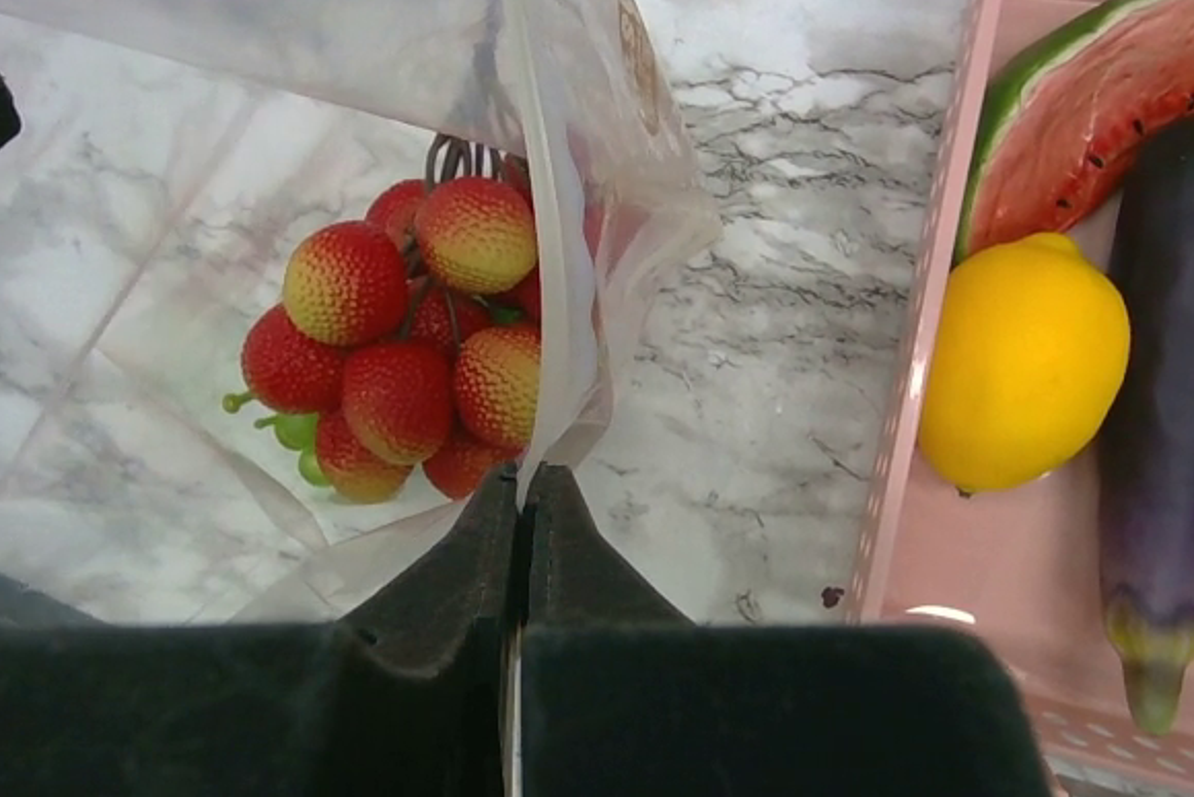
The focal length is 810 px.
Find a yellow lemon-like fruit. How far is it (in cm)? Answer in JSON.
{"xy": [1028, 367], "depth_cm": 25.1}
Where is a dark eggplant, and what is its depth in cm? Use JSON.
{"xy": [1162, 435], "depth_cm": 26.3}
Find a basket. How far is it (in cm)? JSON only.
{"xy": [997, 567], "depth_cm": 30.7}
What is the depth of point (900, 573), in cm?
31.3
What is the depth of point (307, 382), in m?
0.259
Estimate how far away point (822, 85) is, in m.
0.329
